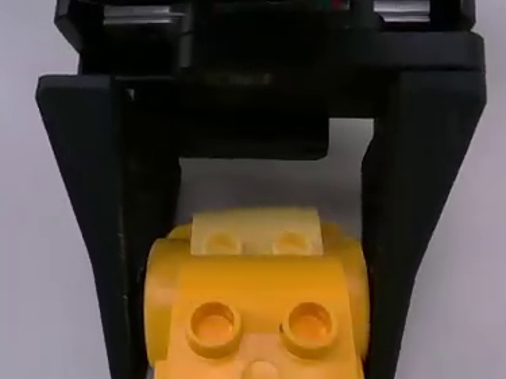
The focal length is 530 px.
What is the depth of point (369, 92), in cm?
12.4
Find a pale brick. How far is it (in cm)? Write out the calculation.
Position in the image: (255, 228)
Opposite edges: (190, 231), (321, 231)
Apparent size = 321 - 190 = 131 px
Actual size ~ 2.9 cm
Distance = focal length * actual size / apparent size = 530 * 2.9 / 131 = 11.7 cm
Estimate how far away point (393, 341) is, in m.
0.128
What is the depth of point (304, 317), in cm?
9.2
